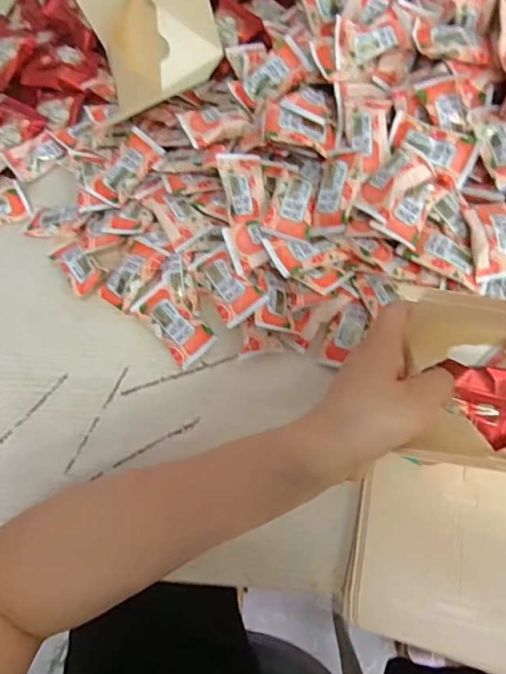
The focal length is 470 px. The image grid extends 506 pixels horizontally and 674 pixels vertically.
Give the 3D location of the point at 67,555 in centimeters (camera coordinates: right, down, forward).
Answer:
(-9.9, 11.7, 26.7)

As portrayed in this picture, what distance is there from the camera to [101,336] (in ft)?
1.368

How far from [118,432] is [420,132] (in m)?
0.348

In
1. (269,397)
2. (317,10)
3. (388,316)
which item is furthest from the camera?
(317,10)

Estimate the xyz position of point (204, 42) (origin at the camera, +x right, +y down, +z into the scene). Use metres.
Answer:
(-0.047, -0.285, 0.445)

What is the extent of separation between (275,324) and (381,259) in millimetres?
106

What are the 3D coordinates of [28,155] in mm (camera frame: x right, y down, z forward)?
(-228, -186, 482)

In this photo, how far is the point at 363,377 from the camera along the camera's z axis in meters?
0.278

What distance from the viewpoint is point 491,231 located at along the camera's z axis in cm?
37.1

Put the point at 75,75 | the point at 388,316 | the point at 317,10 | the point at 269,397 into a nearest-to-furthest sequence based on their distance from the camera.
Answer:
the point at 388,316 → the point at 269,397 → the point at 317,10 → the point at 75,75

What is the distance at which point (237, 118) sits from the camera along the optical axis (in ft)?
1.349

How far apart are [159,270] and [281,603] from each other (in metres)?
0.841

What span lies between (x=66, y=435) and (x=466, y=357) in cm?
31.2

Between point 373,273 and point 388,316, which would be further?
point 373,273

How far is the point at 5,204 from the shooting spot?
46.5 cm

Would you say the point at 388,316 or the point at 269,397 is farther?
the point at 269,397

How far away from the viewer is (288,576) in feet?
1.112

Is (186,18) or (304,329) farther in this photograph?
(186,18)

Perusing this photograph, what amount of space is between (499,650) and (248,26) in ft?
1.823

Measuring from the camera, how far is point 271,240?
39.0 cm

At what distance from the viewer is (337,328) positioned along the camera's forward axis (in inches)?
15.40

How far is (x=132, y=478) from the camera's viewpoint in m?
0.288

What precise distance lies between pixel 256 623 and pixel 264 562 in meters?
0.733
